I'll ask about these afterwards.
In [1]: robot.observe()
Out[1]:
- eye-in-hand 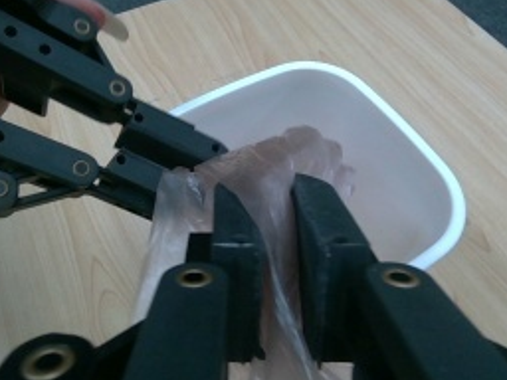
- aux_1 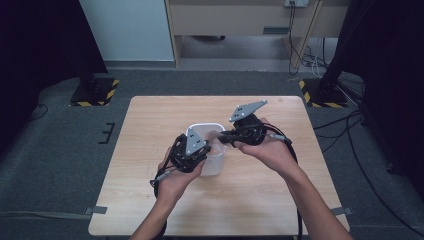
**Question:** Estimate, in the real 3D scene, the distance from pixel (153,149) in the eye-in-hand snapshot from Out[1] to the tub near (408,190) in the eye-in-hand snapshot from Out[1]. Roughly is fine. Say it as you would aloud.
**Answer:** Fourteen centimetres

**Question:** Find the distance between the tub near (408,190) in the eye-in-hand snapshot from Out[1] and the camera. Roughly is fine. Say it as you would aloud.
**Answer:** Twenty-two centimetres

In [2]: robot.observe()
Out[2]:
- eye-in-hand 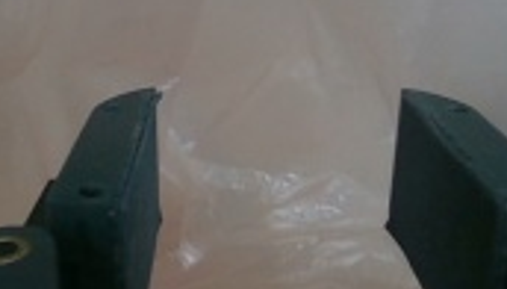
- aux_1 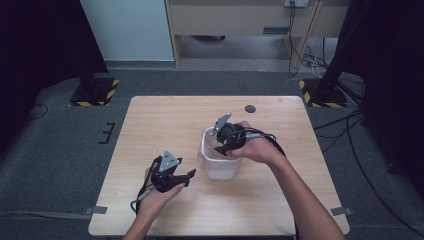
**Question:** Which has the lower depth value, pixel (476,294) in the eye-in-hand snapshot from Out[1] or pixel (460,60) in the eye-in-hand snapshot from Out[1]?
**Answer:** Pixel (476,294) in the eye-in-hand snapshot from Out[1]

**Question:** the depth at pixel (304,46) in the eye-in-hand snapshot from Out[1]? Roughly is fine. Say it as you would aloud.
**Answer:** Forty-six centimetres

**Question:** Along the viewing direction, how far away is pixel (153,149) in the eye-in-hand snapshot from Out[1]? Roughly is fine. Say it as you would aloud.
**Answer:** Fourteen centimetres

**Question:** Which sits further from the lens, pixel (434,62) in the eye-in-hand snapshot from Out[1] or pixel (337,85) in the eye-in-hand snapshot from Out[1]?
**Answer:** Pixel (434,62) in the eye-in-hand snapshot from Out[1]

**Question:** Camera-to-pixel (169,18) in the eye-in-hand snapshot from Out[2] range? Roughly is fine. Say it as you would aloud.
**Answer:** Twenty-three centimetres

